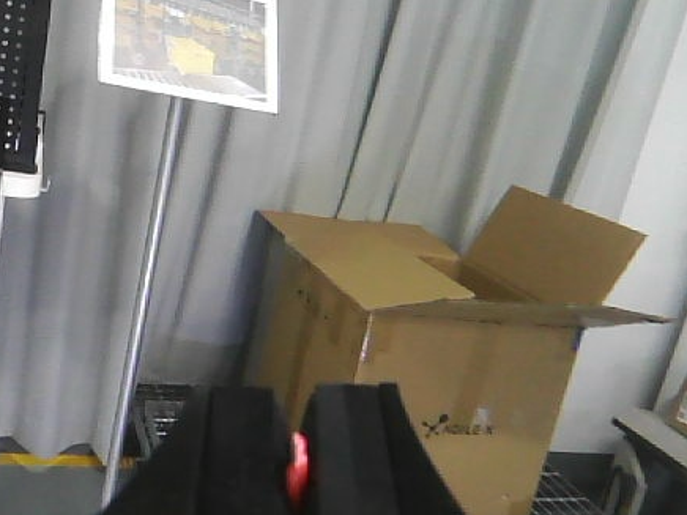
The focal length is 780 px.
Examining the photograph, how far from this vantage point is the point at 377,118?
6.389ft

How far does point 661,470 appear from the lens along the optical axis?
6.313 feet

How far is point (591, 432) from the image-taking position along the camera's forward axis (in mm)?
2301

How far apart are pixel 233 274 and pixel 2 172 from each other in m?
1.03

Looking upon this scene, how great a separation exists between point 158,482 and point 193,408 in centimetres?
2.3

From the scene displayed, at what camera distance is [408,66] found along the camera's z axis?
1.93 m

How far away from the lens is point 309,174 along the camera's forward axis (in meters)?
1.95

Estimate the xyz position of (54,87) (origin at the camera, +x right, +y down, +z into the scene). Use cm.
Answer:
(-59.3, -35.0, 156.2)

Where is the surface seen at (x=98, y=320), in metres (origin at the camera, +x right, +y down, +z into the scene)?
(-0.562, 0.145, 1.761)

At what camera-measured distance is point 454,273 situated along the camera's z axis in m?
1.96

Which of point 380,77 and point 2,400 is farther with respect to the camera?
point 380,77

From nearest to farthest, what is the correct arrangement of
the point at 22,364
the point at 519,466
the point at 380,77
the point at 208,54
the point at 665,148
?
the point at 208,54
the point at 519,466
the point at 22,364
the point at 380,77
the point at 665,148

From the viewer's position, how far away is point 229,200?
1883 mm

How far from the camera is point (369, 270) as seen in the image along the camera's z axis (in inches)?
61.36

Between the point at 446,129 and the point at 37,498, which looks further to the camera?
the point at 446,129

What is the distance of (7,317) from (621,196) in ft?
5.16

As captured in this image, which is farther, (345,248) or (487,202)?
(487,202)

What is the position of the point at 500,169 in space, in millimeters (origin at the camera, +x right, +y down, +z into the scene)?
(398, -225, 2008)

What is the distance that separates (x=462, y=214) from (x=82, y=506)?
1.16 m

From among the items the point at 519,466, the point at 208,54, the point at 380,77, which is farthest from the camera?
the point at 380,77

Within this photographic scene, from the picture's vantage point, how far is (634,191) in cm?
211.6

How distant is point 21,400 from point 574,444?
1.52 meters

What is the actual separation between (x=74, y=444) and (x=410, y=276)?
0.93m
